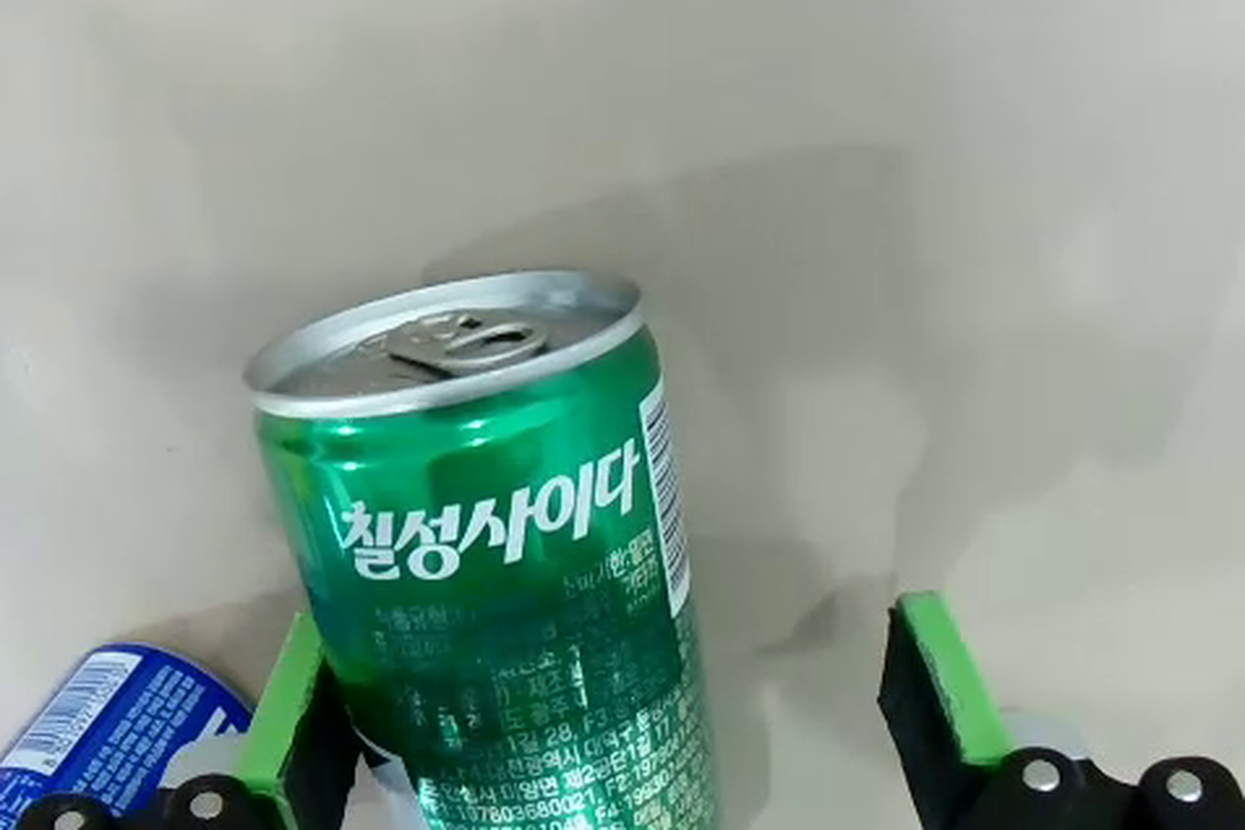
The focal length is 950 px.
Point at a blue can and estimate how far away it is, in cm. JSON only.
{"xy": [110, 737], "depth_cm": 14.2}
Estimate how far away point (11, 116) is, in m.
0.135
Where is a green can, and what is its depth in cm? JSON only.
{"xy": [510, 612], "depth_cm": 10.2}
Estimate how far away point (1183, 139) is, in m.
0.123
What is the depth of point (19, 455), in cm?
15.5
